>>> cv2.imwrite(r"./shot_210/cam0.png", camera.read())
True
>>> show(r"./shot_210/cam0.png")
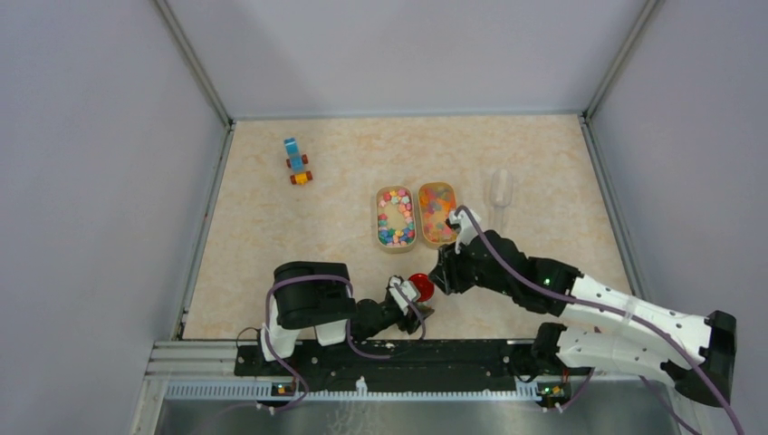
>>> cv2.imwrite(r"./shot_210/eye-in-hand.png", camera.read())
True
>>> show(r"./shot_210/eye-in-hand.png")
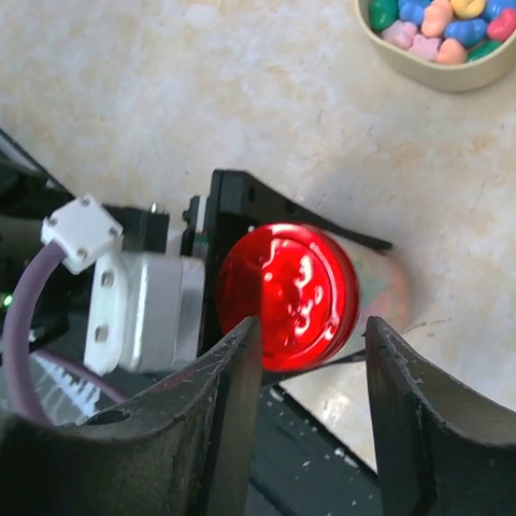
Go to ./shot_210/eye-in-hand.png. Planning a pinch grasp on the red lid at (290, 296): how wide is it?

Around 6.2 centimetres across.

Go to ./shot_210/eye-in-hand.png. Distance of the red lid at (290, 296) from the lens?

It's roughly 19.2 centimetres from the lens.

